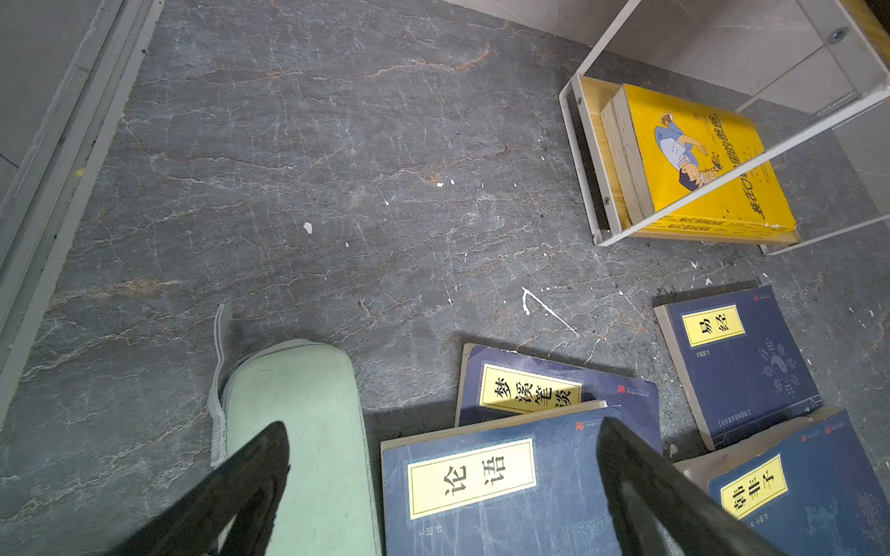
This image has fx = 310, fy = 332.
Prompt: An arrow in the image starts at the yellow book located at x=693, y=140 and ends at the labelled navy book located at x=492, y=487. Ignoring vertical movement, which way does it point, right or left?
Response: left

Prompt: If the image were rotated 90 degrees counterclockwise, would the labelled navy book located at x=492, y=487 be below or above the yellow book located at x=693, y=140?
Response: below

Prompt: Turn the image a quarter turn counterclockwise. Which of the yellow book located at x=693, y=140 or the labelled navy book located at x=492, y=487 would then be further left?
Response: the yellow book

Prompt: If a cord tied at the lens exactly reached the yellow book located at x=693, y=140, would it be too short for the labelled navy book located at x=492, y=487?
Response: no

